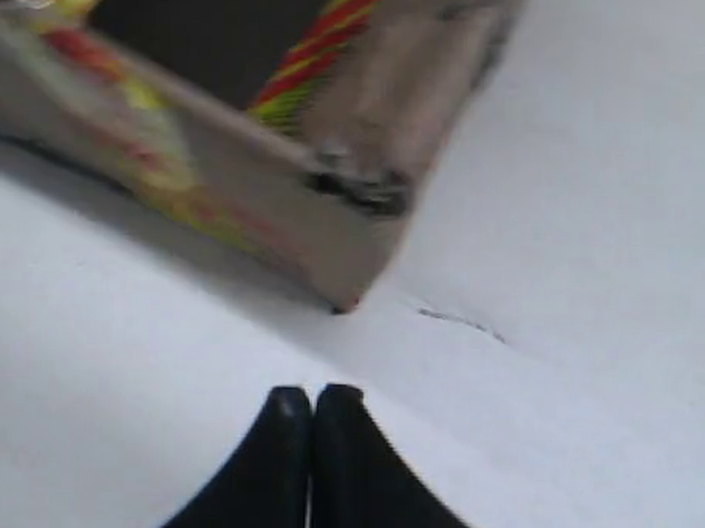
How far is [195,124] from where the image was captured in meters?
0.20

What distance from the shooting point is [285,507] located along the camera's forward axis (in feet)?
0.26

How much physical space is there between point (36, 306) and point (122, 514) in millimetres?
107

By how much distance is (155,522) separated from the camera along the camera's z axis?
0.34 m

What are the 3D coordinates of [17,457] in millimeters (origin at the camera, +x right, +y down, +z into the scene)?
(-154, 89, 343)

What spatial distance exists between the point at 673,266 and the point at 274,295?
194mm

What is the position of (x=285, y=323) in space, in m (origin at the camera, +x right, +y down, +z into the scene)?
(-0.032, 0.029, 0.365)

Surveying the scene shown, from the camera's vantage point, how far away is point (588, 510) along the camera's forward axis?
0.36m

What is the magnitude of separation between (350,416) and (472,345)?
10.68 inches

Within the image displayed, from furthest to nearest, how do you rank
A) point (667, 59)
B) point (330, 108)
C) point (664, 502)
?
point (667, 59), point (664, 502), point (330, 108)

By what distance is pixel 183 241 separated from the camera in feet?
1.22

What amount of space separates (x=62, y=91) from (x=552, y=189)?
9.72 inches

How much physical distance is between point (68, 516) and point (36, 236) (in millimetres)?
134

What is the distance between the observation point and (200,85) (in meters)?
0.39

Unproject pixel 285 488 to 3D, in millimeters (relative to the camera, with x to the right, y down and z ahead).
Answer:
(-7, 25, 84)

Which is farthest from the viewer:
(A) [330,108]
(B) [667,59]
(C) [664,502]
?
(B) [667,59]

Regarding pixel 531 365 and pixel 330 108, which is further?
pixel 531 365

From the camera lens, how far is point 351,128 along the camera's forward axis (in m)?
0.19

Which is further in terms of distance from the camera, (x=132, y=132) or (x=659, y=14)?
(x=659, y=14)

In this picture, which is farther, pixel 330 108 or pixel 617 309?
pixel 617 309

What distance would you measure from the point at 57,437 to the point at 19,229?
104mm

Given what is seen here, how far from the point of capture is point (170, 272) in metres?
0.37

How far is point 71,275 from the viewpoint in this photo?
363mm
